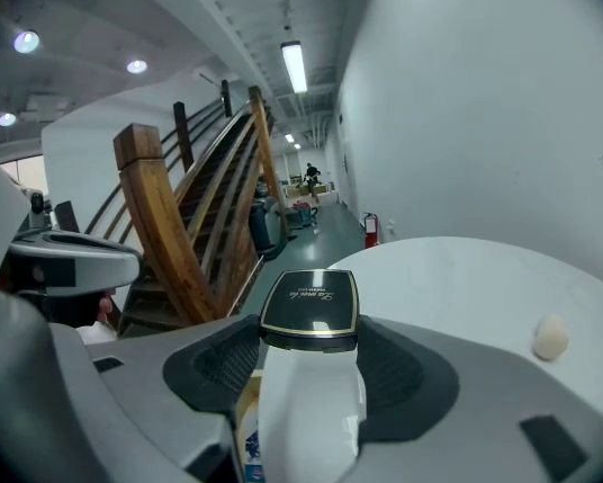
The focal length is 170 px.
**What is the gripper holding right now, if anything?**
A white object with a black top

**how far away is the spot at pixel column 309, row 392 from the camera in this shot
[centimeters] No need to be exact. Reply in plain English.**
Along the camera's viewing axis, the spot at pixel column 309, row 392 is 14 centimetres out.

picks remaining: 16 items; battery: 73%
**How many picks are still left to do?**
16 items

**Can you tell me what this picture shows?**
A gripper holds a white item with a black top beside a round white table, with a wooden staircase and a long hallway behind it.

**distance from camera to the point at column 296, row 213 (centimeters)? No need to be exact. Reply in plain English.**
The point at column 296, row 213 lies at roughly 302 centimetres from the camera.

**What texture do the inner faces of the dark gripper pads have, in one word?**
Ridged

**Estimate depth: the point at column 299, row 136. [centimeters] No need to be exact. Reply in plain English.**
Looking through the camera, the point at column 299, row 136 is about 423 centimetres away.

**What's the camera's distance to the point at column 388, row 184 (centimeters)? No need to be exact. Reply in plain English.**
The camera sees the point at column 388, row 184 at a depth of 127 centimetres.

